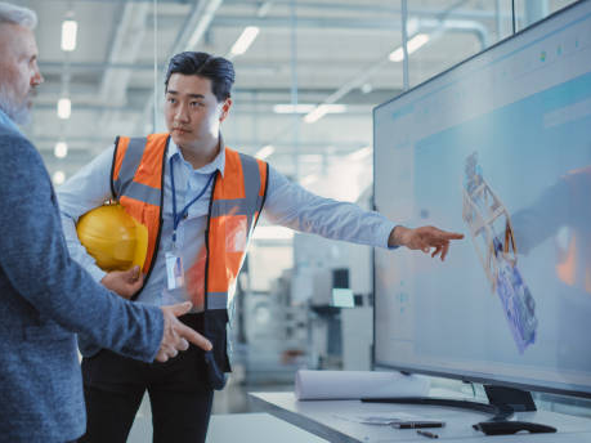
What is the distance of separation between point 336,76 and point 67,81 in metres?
4.58

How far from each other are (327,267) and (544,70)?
662 centimetres

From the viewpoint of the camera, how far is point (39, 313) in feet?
4.33

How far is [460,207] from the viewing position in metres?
1.90

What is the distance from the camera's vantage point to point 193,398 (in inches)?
76.9

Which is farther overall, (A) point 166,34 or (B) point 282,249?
(B) point 282,249

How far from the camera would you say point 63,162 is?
1741 cm

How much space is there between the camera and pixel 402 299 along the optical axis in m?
2.18

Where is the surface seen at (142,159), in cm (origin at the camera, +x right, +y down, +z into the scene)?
(-40, -16, 202)

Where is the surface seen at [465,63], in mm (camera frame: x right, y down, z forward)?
(420, -390, 1926)

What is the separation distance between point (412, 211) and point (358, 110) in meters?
12.9

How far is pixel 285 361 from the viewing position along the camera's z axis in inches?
408

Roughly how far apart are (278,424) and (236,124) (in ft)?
42.7

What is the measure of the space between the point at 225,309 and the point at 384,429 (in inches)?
23.2

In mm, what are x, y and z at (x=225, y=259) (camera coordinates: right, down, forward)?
(-179, 98, 1996)

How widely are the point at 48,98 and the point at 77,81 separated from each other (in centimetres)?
55

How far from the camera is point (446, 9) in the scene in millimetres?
8129

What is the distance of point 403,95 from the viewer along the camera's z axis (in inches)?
87.7

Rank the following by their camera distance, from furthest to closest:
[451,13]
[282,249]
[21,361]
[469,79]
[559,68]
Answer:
[282,249] → [451,13] → [469,79] → [559,68] → [21,361]

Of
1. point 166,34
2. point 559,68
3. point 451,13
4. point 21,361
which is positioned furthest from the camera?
point 166,34

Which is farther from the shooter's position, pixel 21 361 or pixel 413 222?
pixel 413 222

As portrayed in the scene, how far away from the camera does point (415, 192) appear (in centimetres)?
213

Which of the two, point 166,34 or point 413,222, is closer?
point 413,222
